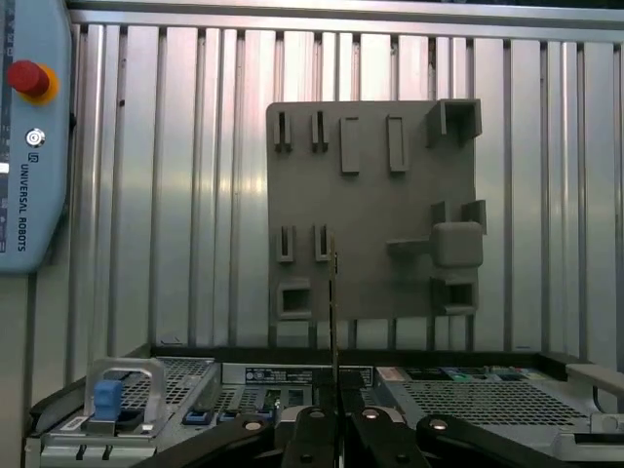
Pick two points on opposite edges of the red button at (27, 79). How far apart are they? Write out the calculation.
Actual span ≈ 2.7 cm
Endpoints: (21, 92), (35, 64)
Span in pixels = √((35 − 21)² + (92 − 64)²) = 31 px
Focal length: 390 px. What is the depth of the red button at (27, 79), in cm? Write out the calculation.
Depth = focal length × actual span / span in pixels = 390 × 2.7 / 31 = 34.0 cm
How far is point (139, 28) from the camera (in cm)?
39.1
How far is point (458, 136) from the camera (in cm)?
39.0
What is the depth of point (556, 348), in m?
0.388
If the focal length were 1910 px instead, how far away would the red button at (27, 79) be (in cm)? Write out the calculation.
Depth = focal length × actual span / span in pixels = 1910 × 2.7 / 31 = 166.4 cm
